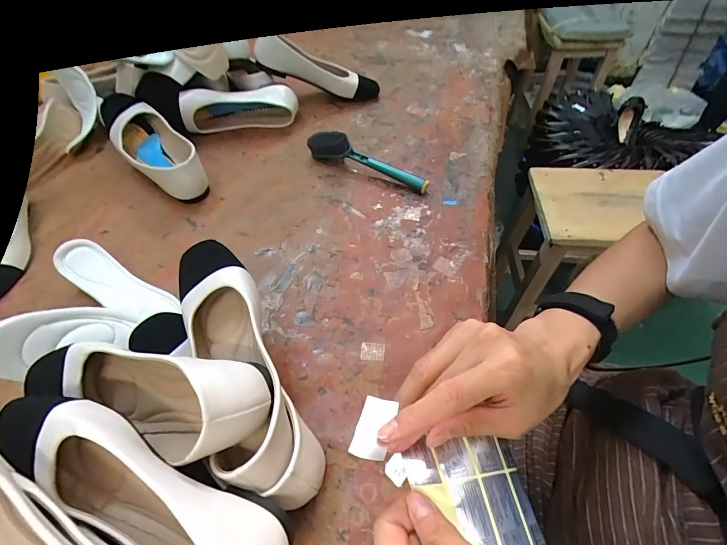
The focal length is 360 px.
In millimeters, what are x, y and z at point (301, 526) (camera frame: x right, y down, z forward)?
(-53, 218, 309)

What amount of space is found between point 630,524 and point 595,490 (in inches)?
1.33

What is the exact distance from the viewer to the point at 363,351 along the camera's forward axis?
0.405 meters

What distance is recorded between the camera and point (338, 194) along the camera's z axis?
1.860 ft

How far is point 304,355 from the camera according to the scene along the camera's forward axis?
404mm

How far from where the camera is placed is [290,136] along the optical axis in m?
0.677

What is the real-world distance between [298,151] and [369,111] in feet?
0.565

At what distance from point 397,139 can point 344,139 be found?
12.5 centimetres

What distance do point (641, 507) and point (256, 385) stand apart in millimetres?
312

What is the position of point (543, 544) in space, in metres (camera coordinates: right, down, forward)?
(0.105, 0.158, 0.210)

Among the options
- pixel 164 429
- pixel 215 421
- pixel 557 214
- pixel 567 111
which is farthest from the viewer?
pixel 567 111

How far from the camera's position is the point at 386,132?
661 mm

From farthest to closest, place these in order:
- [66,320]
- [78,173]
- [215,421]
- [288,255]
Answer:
[78,173] → [288,255] → [66,320] → [215,421]

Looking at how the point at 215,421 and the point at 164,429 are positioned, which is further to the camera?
the point at 164,429

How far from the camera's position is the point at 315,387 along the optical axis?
15.08 inches

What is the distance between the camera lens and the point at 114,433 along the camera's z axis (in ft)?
0.848

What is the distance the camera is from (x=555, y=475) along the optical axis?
35.3 centimetres

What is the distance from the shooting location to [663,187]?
1.056ft

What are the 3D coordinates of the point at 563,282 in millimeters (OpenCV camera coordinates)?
(639, 31, 1151)

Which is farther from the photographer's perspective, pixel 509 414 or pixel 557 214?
pixel 557 214

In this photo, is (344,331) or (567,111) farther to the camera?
(567,111)

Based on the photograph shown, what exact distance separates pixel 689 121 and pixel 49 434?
97.33 inches

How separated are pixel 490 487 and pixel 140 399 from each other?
12.03 inches
